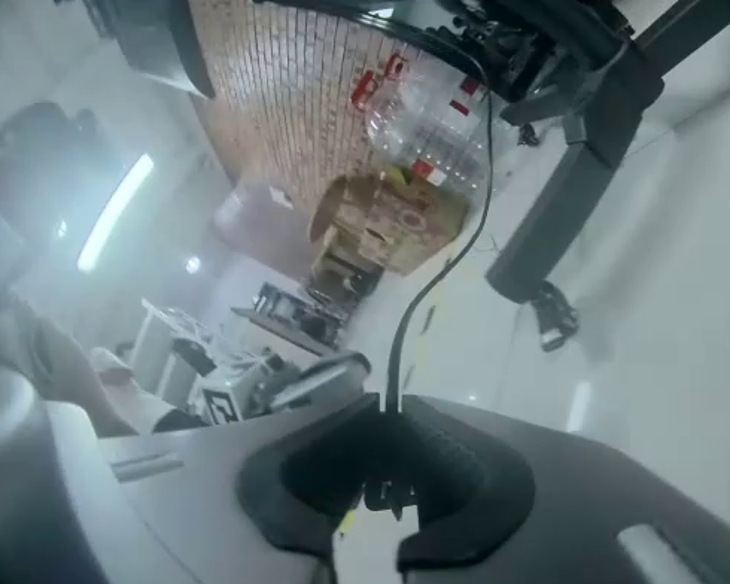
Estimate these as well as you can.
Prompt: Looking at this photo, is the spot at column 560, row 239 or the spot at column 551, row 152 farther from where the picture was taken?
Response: the spot at column 551, row 152

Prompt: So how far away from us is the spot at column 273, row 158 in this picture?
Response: 192.3 cm

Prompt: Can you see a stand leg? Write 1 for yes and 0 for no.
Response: 1

